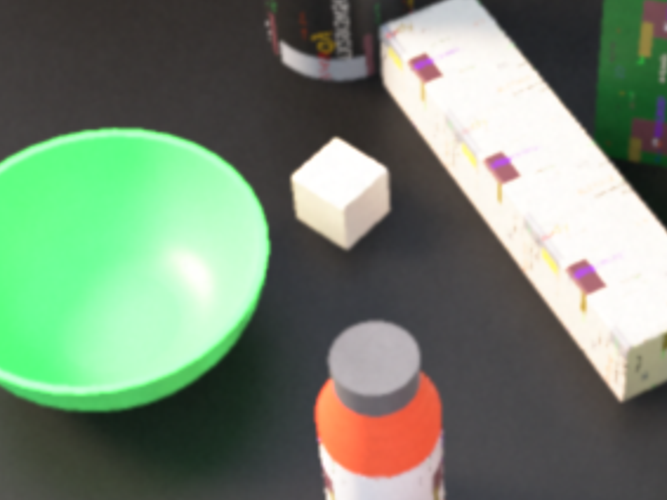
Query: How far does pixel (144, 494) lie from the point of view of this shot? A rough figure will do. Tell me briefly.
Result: It's 69 cm away.
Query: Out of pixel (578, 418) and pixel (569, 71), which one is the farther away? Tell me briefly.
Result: Pixel (569, 71) is further.
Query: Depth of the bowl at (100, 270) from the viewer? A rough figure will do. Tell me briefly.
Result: About 75 cm.
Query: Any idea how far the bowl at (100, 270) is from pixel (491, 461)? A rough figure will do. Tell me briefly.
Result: Around 19 cm, point to point.
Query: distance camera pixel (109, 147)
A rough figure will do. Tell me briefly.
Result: That's 75 cm.
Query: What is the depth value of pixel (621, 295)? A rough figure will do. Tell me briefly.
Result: Estimated at 69 cm.
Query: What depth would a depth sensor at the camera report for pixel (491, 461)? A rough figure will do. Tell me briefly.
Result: 69 cm.
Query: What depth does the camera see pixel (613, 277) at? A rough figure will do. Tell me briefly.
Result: About 69 cm.
